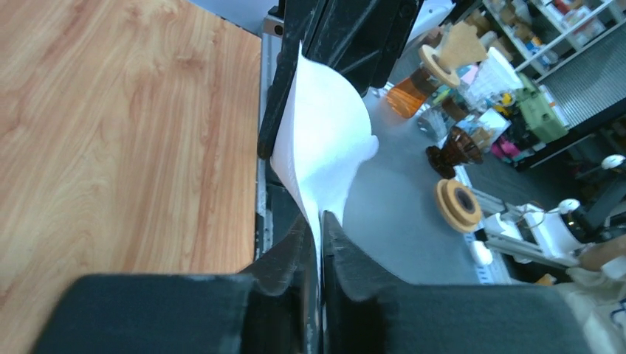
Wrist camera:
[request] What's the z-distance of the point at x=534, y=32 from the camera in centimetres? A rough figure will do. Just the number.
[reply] 399
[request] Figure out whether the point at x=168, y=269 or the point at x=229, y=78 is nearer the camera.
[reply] point at x=168, y=269
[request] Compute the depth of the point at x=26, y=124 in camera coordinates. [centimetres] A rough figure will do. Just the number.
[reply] 31
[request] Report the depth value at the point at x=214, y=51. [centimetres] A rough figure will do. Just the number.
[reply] 52
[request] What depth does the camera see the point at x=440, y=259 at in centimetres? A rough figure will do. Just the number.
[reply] 57
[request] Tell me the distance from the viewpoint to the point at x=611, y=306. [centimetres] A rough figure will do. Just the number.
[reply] 77
